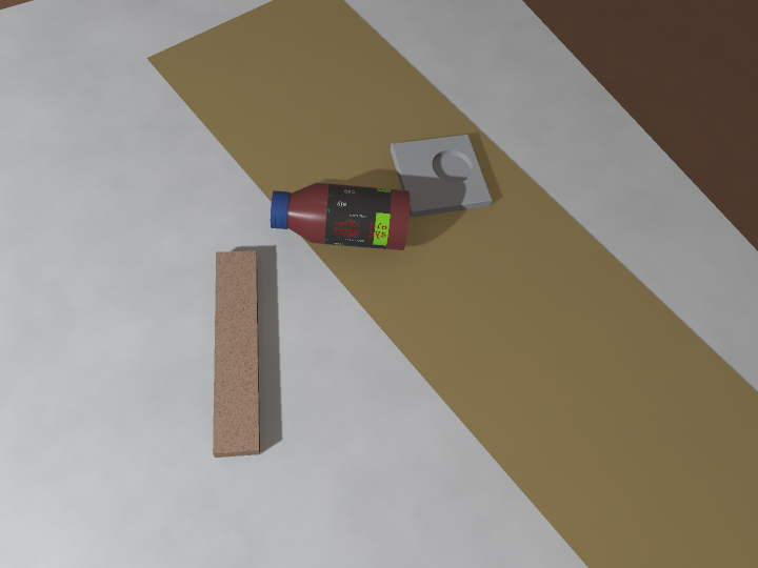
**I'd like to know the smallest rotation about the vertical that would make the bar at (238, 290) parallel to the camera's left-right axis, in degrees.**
~84°.

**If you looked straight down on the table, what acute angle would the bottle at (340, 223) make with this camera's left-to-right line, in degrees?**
~2°.

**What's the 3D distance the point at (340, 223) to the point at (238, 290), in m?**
~0.094 m.

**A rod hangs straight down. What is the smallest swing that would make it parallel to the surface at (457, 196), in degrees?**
~90°.

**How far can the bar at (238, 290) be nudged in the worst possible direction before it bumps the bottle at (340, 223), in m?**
~0.022 m.

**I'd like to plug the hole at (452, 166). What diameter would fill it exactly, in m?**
~0.036 m.

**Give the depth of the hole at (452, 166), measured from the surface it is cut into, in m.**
~0.007 m.

